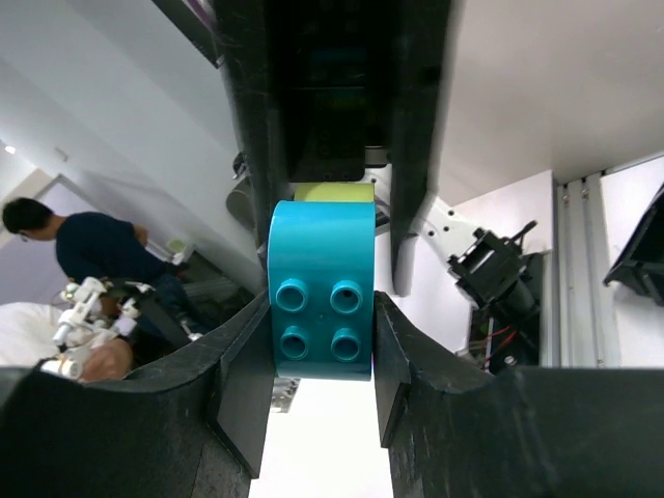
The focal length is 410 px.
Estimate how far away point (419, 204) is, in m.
0.149
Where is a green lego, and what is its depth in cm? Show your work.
Pixel: (334, 191)
Edge pixels: (295, 192), (374, 192)
Size in pixels = 374 - 295 = 79 px
Actual size ≈ 3.3 cm
Depth = focal length × actual size / size in pixels = 410 × 3.3 / 79 = 17.1 cm
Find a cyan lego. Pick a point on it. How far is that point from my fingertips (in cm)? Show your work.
Where the fingertips would meet: pixel (324, 298), depth ≈ 14.9 cm
Cyan lego: pixel (323, 292), depth ≈ 12.1 cm
Ahead = object depth - fingertip depth = 12.1 - 14.9 = -2.8 cm
Right of the fingertips ≈ 0.1 cm
Down from the fingertips ≈ -0.6 cm
Distance = √(ahead² + right² + down²) = √((-2.8)² + 0.1² + (-0.6)²) = 2.9 cm
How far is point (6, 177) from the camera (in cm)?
278.8
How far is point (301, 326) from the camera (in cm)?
12.3
